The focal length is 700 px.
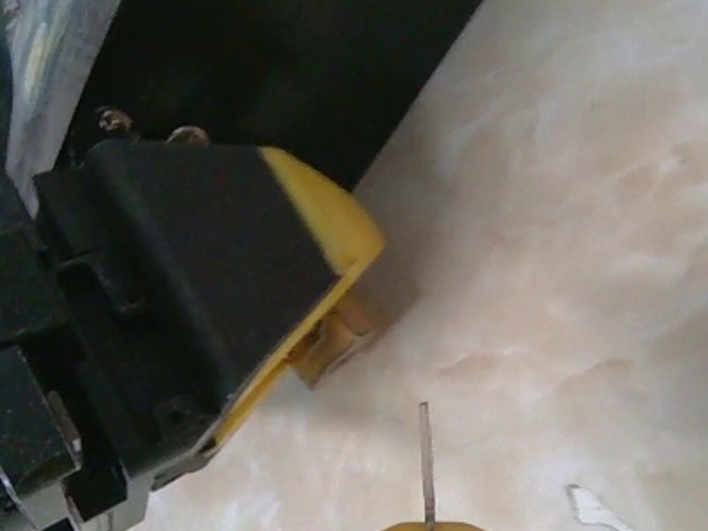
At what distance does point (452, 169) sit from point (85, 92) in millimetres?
94

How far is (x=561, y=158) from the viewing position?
160 mm

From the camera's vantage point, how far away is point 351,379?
213mm

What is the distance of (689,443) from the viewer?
12.0 centimetres

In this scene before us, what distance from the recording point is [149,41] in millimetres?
169

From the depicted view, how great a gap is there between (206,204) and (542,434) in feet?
0.286

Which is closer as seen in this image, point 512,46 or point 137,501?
point 137,501

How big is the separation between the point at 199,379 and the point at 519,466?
72mm

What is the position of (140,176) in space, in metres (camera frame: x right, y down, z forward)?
(-0.043, -0.018, 0.147)

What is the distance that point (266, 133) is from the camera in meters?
0.200

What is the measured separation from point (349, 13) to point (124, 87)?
5.9cm

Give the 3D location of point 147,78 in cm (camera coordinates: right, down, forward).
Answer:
(-4.9, -4.5, 17.5)

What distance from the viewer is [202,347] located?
135mm

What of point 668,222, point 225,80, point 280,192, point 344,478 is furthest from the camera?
point 344,478

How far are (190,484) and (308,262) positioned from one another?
0.178 meters

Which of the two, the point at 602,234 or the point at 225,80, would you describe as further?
the point at 225,80

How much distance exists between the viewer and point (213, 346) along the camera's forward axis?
0.134m

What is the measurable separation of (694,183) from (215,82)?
116 millimetres

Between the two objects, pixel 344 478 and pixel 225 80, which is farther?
pixel 344 478

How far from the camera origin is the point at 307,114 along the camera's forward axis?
201 millimetres

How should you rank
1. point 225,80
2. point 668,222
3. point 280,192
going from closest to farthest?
point 668,222 → point 280,192 → point 225,80

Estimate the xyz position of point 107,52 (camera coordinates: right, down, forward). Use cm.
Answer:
(-5.7, -4.9, 16.9)

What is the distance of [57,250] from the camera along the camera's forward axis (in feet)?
0.475
